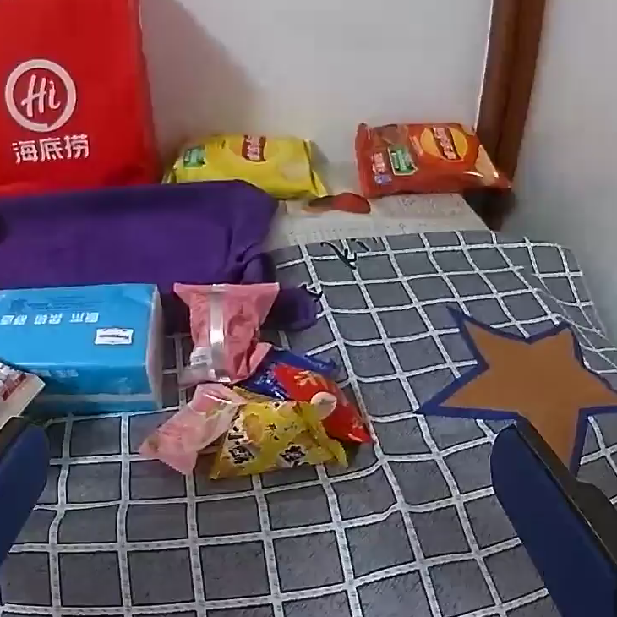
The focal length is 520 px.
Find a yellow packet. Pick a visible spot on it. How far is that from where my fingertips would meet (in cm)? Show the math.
Where the fingertips would meet: pixel (273, 416), depth ≈ 12.9 cm
Yellow packet: pixel (281, 166), depth ≈ 61.3 cm
Ahead = object depth - fingertip depth = 61.3 - 12.9 = 48.4 cm
Right of the fingertips ≈ 1.4 cm
Down from the fingertips ≈ -16.4 cm
Straight-line distance = sqrt(ahead^2 + right^2 + down^2) = sqrt(48.4^2 + 1.4^2 + (-16.4)^2) = 51.1 cm
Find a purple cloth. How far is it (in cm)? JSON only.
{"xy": [164, 235], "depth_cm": 54.4}
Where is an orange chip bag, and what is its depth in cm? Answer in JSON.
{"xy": [398, 158], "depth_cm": 63.0}
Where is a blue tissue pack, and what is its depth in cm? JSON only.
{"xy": [93, 341], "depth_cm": 33.8}
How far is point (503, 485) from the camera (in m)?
0.097
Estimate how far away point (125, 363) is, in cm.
32.9
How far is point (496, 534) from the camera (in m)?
0.272
